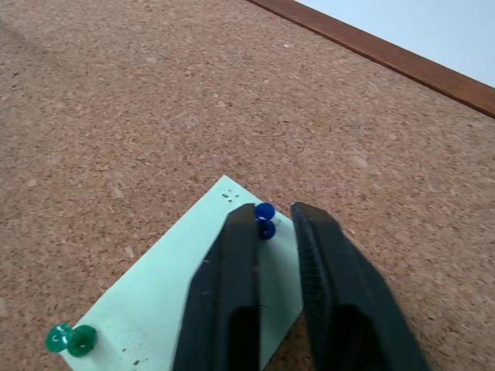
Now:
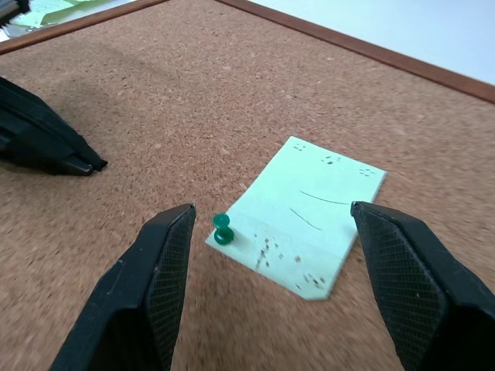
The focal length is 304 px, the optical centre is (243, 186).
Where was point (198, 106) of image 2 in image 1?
[100, 119]
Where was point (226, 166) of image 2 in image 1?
[114, 218]
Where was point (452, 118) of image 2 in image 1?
[435, 140]
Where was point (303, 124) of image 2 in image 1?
[231, 149]
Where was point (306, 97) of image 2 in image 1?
[245, 104]
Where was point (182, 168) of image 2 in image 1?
[54, 221]
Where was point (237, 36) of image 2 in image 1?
[176, 12]
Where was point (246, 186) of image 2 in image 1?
[133, 253]
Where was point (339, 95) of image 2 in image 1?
[289, 102]
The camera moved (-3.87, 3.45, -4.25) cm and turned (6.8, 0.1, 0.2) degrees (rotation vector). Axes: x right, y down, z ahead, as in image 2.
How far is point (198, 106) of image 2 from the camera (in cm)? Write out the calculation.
In image 1: (100, 119)
Lens distortion: small
Corrected for the turn = (100, 119) rotated by (-6.8, -0.1, -0.2) degrees = (102, 156)
Parallax in x = 102 - 198 = -96 px
Pixels from centre = 102 - 243 = -141 px
Depth = (focal length * move right - pixels from centre * move ahead) / parallax = (304 * (-3.87) - (-141) * (-4.25)) / (-96) = (-1176.48 - 599.25) / (-96) = -1775.73 / (-96) = 18.5 cm
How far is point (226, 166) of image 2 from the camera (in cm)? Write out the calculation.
In image 1: (114, 218)
Lens distortion: small
Corrected for the turn = (114, 218) rotated by (-6.8, -0.1, -0.2) degrees = (111, 256)
Parallax in x = 111 - 226 = -115 px
Pixels from centre = 111 - 243 = -132 px
Depth = (focal length * move right - pixels from centre * move ahead) / parallax = (304 * (-3.87) - (-132) * (-4.25)) / (-115) = (-1176.48 - 561) / (-115) = -1737.48 / (-115) = 15.1 cm
